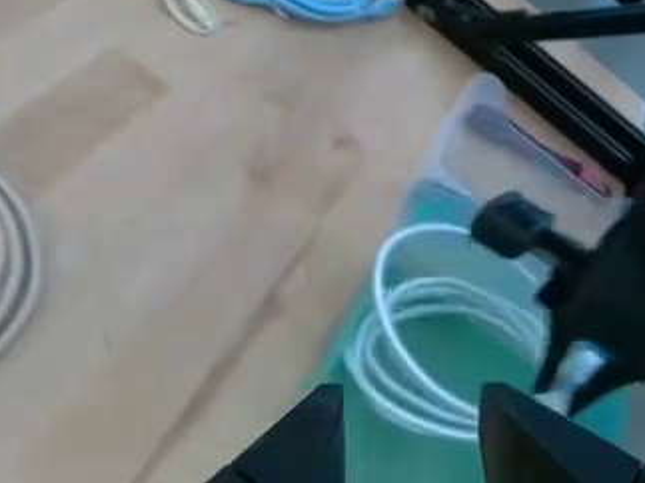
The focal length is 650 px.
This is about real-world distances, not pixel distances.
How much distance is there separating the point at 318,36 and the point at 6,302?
0.348 metres

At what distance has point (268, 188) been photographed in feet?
1.498

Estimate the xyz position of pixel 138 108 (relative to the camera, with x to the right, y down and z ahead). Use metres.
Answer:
(-0.122, -0.088, 0.445)

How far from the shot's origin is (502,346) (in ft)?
1.546

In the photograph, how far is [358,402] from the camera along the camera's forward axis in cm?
39.6

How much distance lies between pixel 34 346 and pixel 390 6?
1.458 feet

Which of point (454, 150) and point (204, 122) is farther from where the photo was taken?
point (454, 150)

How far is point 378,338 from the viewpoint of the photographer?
42.0 cm

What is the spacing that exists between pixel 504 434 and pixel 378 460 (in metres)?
0.310

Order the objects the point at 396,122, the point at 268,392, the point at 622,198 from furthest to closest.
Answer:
the point at 622,198 → the point at 396,122 → the point at 268,392

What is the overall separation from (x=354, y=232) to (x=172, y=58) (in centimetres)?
18.1

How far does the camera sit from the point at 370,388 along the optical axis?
39.1 centimetres

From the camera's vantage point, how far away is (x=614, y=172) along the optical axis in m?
0.660

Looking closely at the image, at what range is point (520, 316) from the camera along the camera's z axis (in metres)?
0.471

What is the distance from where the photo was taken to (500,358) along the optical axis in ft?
1.523

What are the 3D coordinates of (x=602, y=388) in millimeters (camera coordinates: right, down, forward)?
(153, 81, 343)

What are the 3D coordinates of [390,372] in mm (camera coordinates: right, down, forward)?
(44, 85, 413)

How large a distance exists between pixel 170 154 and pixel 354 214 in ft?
0.446

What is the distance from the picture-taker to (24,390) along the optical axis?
32.1cm

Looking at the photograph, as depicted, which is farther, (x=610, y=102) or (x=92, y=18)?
(x=610, y=102)

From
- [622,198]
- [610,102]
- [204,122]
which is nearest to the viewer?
[204,122]

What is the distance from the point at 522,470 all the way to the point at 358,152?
1.460 feet
